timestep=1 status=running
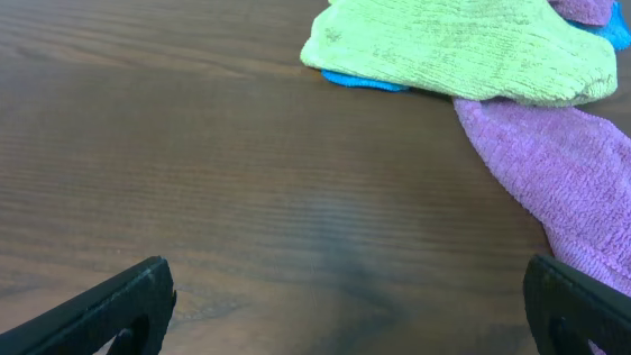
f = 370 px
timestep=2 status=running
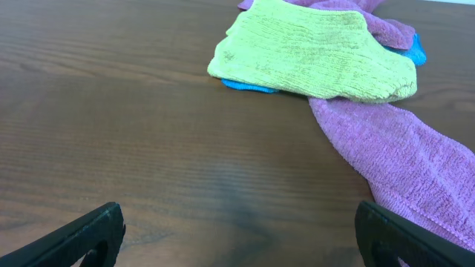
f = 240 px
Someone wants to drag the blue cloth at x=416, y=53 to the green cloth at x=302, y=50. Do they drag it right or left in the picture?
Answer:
left
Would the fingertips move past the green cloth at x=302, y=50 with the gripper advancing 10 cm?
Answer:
No.
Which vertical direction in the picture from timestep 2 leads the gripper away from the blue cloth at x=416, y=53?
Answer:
down
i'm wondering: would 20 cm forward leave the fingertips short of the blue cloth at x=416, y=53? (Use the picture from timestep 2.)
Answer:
Yes.
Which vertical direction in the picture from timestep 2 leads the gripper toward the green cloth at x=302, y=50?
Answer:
up
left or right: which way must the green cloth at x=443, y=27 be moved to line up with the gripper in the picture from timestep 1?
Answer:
left
